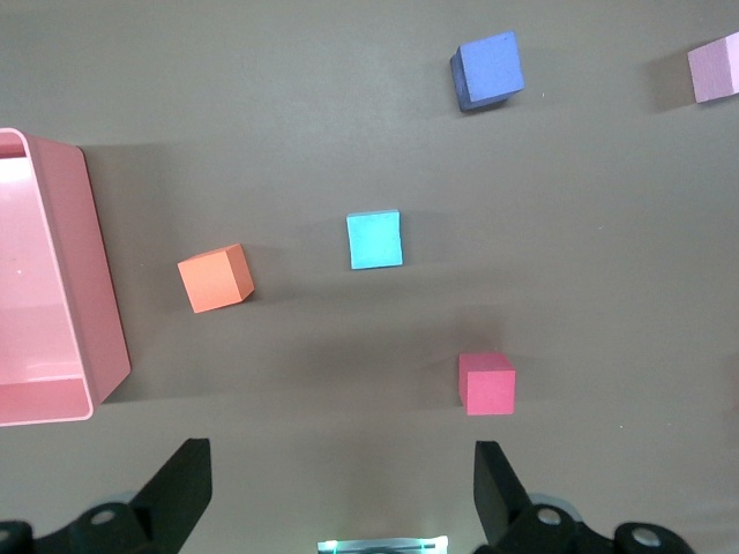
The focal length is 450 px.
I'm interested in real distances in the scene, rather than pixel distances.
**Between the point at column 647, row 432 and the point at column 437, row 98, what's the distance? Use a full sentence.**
The vector from the point at column 647, row 432 to the point at column 437, row 98 has a length of 0.542 m.

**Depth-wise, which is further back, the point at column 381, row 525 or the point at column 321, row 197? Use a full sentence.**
Depth comparison of the point at column 381, row 525 and the point at column 321, row 197: the farther is the point at column 381, row 525.

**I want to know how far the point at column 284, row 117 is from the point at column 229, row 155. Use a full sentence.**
The distance from the point at column 284, row 117 to the point at column 229, row 155 is 0.082 m.

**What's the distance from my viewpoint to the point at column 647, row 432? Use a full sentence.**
The distance between the lens and the point at column 647, row 432 is 0.629 m.

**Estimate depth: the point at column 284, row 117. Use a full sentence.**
The point at column 284, row 117 appears at a camera distance of 0.532 m.

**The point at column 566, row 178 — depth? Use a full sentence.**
The z-distance from the camera to the point at column 566, row 178 is 0.550 m.

